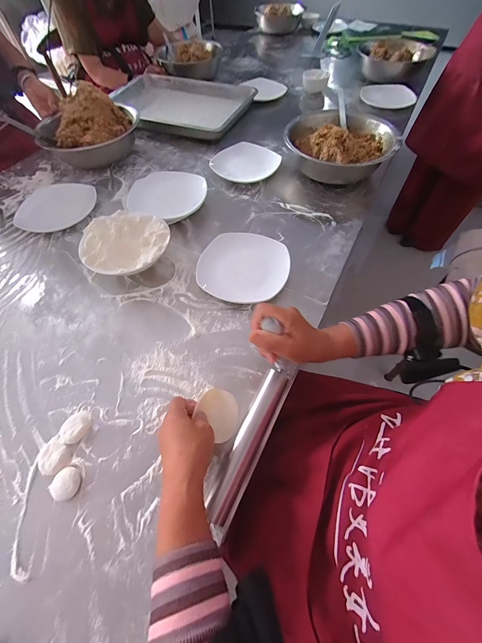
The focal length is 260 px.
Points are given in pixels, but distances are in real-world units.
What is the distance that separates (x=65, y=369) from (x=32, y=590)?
27.1 cm

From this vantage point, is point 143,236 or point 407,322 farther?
point 143,236

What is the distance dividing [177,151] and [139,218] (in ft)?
1.305

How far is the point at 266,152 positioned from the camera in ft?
2.473

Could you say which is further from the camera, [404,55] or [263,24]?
[263,24]

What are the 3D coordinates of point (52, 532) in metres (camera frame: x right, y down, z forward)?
(-0.235, 0.263, 0.342)

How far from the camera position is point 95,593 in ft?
1.032

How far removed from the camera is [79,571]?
322 millimetres

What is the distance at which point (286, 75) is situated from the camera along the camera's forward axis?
1.095 meters

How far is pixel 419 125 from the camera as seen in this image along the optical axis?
38.22 inches

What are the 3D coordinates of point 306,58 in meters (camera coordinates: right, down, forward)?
(0.316, -1.266, 1.235)

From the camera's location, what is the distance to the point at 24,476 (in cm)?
37.5

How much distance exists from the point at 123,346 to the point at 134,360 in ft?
0.120

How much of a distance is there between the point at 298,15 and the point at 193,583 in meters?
2.189

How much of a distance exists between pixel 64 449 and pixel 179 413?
18.9 cm

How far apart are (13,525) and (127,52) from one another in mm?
1664

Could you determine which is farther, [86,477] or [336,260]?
[336,260]

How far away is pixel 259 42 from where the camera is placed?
133.3cm

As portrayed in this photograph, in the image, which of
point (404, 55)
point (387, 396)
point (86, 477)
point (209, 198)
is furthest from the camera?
point (404, 55)

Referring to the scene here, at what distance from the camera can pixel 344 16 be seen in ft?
5.171

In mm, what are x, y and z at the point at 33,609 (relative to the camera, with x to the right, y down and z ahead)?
(-231, 322, 309)

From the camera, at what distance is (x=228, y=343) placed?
46.4cm

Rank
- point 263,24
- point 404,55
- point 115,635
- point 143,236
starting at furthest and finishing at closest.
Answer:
point 263,24
point 404,55
point 143,236
point 115,635
